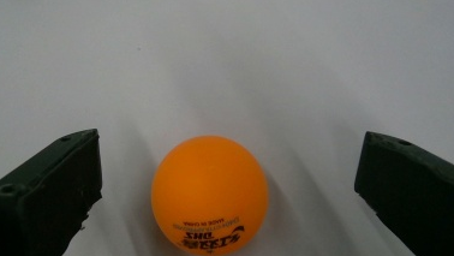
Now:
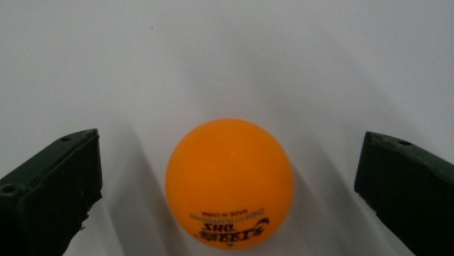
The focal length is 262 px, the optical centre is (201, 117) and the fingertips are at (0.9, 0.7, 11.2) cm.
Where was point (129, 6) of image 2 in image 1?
[118, 25]
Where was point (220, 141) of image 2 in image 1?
[200, 156]
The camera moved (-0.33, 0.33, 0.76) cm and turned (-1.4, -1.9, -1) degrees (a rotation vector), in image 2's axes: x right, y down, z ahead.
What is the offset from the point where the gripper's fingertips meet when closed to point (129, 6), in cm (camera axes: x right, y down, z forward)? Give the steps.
Match in image 1: (118, 25)
Lens distortion: small
With the camera's turn undone = (118, 25) rotated by (1.4, 1.9, 1) degrees = (128, 17)
Parallax in y = 17 - 6 = 11 px
Pixels from centre = 17 - 117 = -100 px
Depth = (focal length × move down - pixels from centre × move ahead) / parallax = (262 × 0.33 - (-100) × 0.76) / 11 = (86.46 - (-76)) / 11 = 162.46 / 11 = 14.8 cm
Right of the camera = (x - centre x) × depth / focal length = (129 - 201) × 14.8 / 262 = -4.1 cm
Down from the camera = (y - centre y) × depth / focal length = (6 - 117) × 14.8 / 262 = -6.3 cm
From the fingertips = (right, down, depth) - fingertips = (-4.1, -6.3, 14.8) - (0.9, 0.7, 11.2) = (-5.0, -7.0, 3.6) cm
If I closed now, would that point be between the fingertips? no
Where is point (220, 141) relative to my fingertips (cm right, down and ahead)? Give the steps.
Match in image 1: (200, 156)
Lens distortion: small
With the camera's turn undone = (200, 156) rotated by (1.4, 1.9, 1) degrees = (208, 150)
Parallax in x = 208 - 220 = -12 px
Pixels from centre = 208 - 201 = 7 px
Depth = (focal length × move right - pixels from centre × move ahead) / parallax = (262 × (-0.33) - 7 × 0.76) / (-12) = (-86.46 - 5.32) / (-12) = -91.78 / (-12) = 7.6 cm
Right of the camera = (x - centre x) × depth / focal length = (220 - 201) × 7.6 / 262 = 0.6 cm
Down from the camera = (y - centre y) × depth / focal length = (141 - 117) × 7.6 / 262 = 0.7 cm
From the fingertips = (right, down, depth) - fingertips = (0.6, 0.7, 7.6) - (0.9, 0.7, 11.2) = (-0.3, 0.0, -3.6) cm
If I closed now, would that point be between the fingertips? maybe
